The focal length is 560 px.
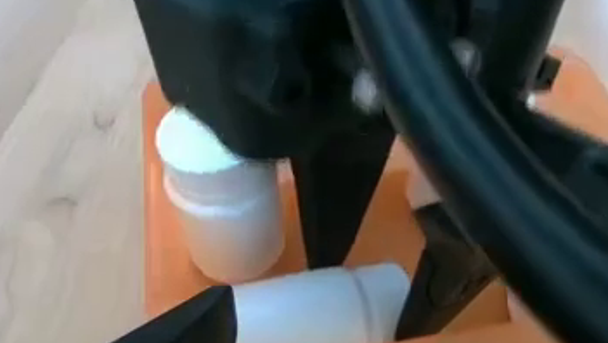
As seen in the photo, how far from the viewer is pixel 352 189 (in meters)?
0.205

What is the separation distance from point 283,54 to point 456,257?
7.8 cm

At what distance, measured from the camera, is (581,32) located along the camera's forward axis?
364 mm

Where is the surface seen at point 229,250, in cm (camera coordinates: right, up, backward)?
(-2.8, -3.0, -21.7)

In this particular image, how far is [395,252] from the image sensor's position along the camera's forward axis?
0.244m

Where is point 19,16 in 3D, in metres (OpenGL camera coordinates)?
(-0.161, 0.088, -0.341)

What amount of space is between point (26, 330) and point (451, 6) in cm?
19.4

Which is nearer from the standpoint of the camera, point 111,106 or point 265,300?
point 265,300

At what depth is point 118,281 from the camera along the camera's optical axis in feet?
0.770

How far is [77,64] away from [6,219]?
10.2 centimetres

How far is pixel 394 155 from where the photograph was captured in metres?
0.275

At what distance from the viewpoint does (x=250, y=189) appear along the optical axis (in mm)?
200

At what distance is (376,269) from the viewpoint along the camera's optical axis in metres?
0.202

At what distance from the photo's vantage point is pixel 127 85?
1.014 ft

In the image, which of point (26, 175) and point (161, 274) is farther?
point (26, 175)

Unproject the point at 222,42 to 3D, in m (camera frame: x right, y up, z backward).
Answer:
(-0.014, 0.023, -0.102)

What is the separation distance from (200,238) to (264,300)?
38 mm

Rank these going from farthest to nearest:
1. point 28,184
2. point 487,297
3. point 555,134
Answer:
1. point 28,184
2. point 487,297
3. point 555,134

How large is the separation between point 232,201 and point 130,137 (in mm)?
107

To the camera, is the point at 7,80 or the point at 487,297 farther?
the point at 7,80

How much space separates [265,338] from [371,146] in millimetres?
76

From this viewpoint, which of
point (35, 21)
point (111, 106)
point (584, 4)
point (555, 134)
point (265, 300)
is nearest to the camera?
point (555, 134)

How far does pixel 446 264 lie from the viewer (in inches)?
5.99
